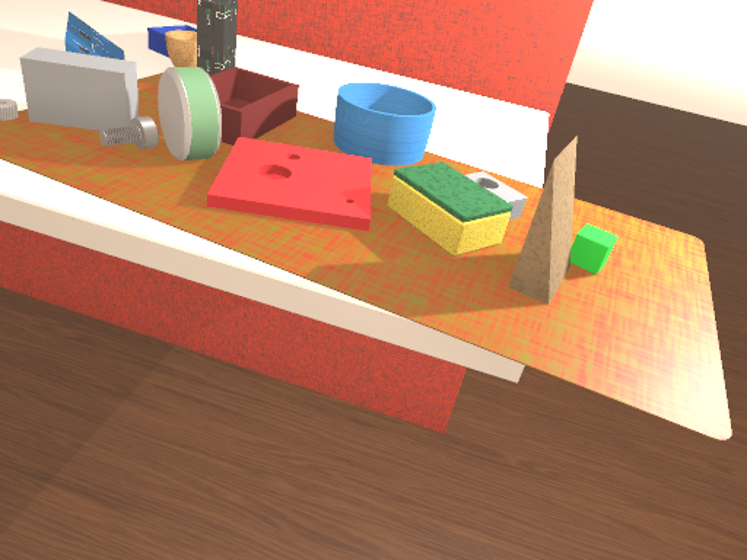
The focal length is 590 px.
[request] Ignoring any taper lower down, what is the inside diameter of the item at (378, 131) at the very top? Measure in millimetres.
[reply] 104 millimeters
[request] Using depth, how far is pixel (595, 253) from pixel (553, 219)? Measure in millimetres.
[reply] 96 millimeters
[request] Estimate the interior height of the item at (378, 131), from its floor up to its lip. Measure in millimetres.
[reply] 51 millimeters
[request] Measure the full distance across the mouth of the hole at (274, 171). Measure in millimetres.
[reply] 32 millimeters
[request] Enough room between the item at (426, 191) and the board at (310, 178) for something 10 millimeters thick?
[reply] Yes
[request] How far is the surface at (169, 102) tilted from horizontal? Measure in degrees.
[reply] 90°
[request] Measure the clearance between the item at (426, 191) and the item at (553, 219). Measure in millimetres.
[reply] 29 millimeters
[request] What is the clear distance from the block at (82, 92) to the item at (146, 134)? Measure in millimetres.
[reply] 20 millimeters
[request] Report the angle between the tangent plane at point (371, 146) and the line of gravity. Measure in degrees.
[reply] 4°
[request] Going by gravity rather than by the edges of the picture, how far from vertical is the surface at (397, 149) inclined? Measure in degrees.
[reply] 4°
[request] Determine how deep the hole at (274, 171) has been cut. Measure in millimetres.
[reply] 10 millimeters
